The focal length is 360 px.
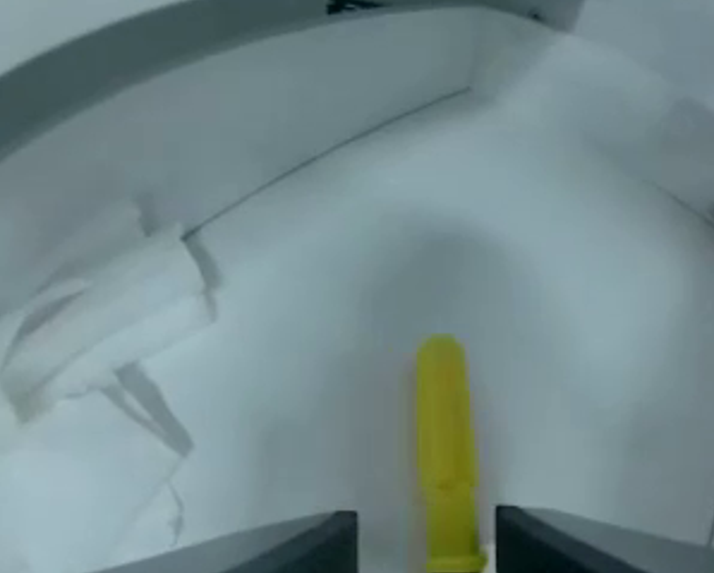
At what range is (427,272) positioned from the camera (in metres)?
0.17

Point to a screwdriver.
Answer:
(444,451)

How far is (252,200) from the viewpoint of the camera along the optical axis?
203mm

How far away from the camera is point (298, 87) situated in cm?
19.9

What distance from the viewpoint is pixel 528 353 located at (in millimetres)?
145

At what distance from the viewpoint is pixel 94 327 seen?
0.428 ft

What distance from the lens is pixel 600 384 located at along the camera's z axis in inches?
5.30

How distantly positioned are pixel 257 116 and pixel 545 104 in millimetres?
242

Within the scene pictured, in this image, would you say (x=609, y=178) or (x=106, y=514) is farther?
(x=609, y=178)

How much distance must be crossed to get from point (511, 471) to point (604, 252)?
149mm

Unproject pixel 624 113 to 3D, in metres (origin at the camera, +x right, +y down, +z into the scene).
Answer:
(0.208, -0.151, 0.237)

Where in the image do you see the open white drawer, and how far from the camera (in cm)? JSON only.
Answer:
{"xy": [624, 293], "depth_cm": 16.8}

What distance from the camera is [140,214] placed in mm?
160

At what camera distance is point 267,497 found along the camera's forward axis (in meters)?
0.11

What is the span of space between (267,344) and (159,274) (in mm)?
52

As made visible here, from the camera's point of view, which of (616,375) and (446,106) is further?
(446,106)

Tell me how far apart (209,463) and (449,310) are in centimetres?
11.6

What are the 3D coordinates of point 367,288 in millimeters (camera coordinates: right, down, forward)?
(5, 1, 166)

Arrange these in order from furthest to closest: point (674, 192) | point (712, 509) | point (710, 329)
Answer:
1. point (674, 192)
2. point (710, 329)
3. point (712, 509)
